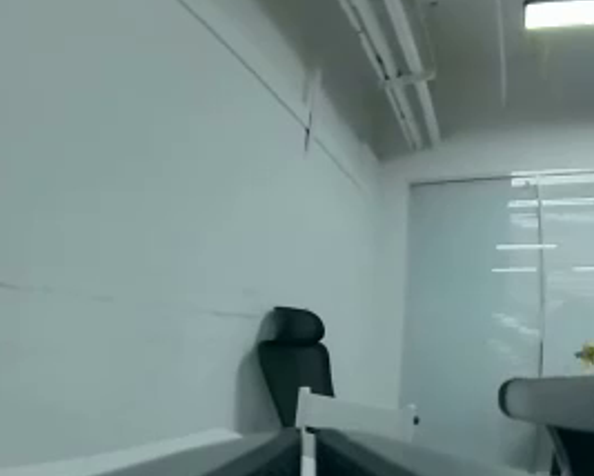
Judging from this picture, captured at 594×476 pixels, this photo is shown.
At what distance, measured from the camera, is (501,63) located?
208.8cm

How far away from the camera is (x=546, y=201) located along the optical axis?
7.362 feet

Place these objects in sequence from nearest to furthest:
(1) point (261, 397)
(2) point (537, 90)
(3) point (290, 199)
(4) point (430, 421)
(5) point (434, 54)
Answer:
(1) point (261, 397)
(3) point (290, 199)
(4) point (430, 421)
(2) point (537, 90)
(5) point (434, 54)

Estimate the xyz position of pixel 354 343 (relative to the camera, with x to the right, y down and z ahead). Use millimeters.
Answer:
(419, 768, 2332)

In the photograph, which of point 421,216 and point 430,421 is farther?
point 421,216

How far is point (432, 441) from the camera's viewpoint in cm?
218.4

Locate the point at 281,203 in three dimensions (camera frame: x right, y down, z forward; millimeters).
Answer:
(-75, -167, 1613)

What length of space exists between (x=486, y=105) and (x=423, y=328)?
202.9 cm

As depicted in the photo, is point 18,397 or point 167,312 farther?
point 167,312

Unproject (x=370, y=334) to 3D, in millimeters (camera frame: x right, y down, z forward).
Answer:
(597, 787, 2609)

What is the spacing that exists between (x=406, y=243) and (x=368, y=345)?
904 millimetres

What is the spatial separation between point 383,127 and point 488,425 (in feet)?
8.93

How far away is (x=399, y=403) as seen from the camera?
239.2 cm

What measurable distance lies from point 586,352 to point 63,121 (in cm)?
267.7

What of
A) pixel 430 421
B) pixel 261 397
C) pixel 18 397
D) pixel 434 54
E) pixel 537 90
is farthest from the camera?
pixel 434 54

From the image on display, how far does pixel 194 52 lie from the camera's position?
116.0 cm

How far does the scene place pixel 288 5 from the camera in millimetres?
1778

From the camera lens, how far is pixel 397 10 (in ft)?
5.28

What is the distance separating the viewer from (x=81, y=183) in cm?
80.1

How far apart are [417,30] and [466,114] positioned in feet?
3.15

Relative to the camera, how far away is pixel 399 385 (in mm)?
2432

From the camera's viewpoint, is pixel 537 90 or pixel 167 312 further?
pixel 537 90

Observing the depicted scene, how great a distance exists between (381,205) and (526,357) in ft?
5.56
